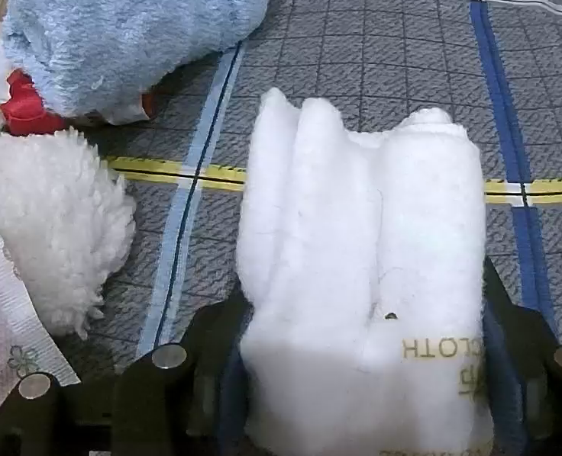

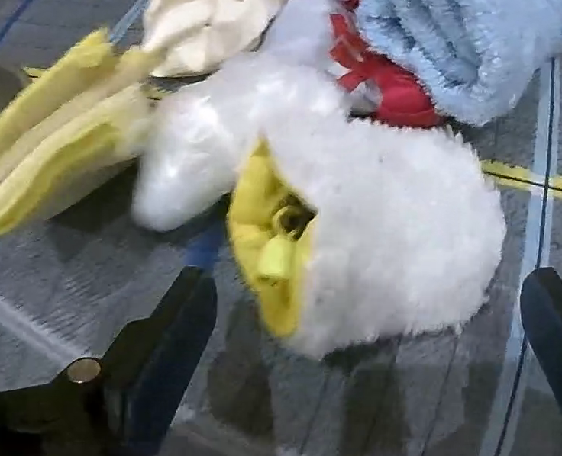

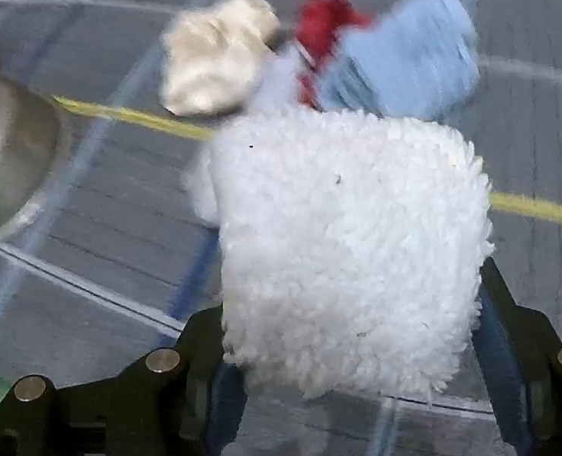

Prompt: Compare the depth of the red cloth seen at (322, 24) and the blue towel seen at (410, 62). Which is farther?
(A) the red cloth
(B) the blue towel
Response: (A)

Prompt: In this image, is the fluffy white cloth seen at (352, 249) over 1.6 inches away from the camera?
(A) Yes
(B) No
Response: (A)

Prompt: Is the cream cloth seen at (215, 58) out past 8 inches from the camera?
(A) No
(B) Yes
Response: (B)

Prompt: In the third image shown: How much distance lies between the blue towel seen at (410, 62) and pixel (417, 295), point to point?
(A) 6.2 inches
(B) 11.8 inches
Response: (A)

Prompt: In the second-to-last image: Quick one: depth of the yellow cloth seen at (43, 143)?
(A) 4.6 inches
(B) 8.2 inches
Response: (A)

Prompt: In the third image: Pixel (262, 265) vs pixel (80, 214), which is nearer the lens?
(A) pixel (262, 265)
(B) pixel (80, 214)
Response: (A)

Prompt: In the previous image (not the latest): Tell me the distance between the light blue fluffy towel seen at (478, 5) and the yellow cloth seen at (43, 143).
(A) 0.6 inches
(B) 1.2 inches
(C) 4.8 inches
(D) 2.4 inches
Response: (C)

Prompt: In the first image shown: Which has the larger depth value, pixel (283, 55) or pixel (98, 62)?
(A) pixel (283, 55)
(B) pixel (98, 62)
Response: (A)

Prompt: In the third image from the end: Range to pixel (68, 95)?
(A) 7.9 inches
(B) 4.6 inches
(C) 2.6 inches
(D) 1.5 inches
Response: (B)

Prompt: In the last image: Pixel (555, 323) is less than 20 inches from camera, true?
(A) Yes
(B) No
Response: (A)

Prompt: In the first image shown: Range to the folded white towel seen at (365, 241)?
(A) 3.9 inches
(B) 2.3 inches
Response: (A)

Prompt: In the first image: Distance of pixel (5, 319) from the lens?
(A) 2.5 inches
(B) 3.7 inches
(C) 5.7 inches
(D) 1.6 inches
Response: (B)

